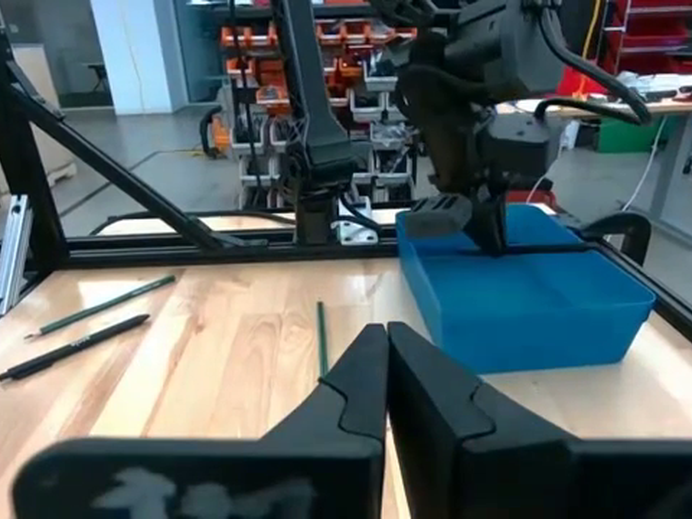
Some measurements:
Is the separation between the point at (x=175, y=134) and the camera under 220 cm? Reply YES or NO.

NO

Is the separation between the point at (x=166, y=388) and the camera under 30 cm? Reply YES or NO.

NO

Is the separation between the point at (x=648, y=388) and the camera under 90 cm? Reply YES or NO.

YES

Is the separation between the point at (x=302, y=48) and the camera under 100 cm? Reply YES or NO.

YES

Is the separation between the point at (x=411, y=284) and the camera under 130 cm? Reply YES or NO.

YES

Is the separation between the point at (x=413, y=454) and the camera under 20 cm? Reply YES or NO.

YES

